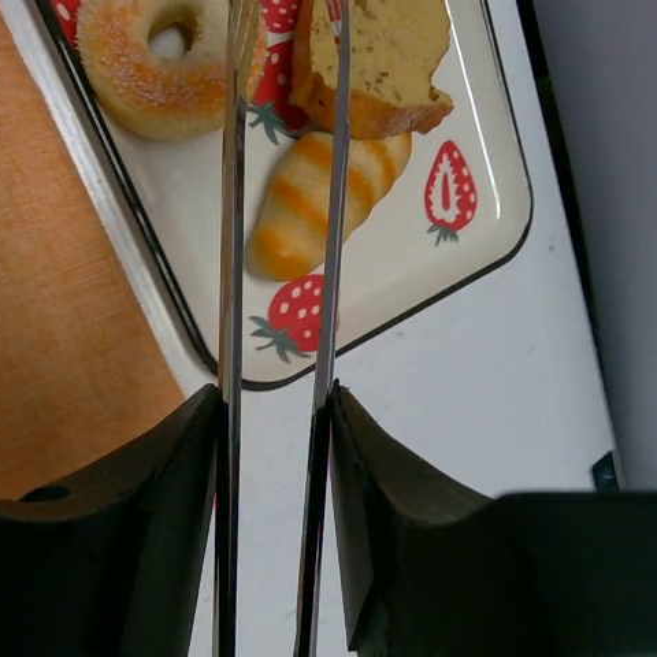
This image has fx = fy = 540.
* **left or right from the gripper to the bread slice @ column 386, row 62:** right
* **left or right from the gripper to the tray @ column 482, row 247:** right
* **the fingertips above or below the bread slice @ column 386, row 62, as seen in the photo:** below
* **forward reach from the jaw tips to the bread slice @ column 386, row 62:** 214 mm
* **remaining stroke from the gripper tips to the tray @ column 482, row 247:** 210 mm
